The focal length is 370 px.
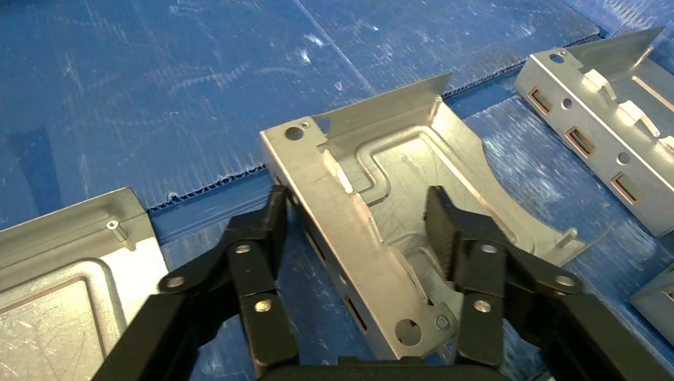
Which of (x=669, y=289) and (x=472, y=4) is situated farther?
(x=472, y=4)

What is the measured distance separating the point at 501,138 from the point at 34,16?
0.943 feet

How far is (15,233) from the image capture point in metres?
0.14

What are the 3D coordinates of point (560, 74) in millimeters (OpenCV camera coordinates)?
(120, -63, 198)

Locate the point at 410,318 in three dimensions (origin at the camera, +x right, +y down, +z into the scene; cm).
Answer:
(2.4, 4.2, 12.0)

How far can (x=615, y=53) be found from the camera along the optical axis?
0.23 m

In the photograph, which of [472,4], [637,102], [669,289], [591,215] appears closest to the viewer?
[669,289]

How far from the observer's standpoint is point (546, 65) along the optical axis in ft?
0.66

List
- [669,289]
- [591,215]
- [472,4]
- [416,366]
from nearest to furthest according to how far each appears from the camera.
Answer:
[416,366]
[669,289]
[591,215]
[472,4]

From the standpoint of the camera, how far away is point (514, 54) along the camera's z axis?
0.807ft

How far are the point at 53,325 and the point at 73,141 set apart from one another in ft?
0.30

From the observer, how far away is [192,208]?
0.17m

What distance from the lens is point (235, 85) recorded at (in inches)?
8.22

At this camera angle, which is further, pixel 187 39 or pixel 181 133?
pixel 187 39

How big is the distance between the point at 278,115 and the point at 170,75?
0.07 meters

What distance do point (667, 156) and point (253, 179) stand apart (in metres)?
0.19

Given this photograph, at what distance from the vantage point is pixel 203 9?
242 mm

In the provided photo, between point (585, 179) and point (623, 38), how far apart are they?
4.33 inches

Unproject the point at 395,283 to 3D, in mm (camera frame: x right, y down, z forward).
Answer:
(20, 32, 126)

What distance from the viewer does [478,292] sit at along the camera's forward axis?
0.322 feet

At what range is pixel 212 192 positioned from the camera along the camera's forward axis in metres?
0.17

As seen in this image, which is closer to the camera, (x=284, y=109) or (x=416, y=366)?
(x=416, y=366)

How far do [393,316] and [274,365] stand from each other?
2.07 inches
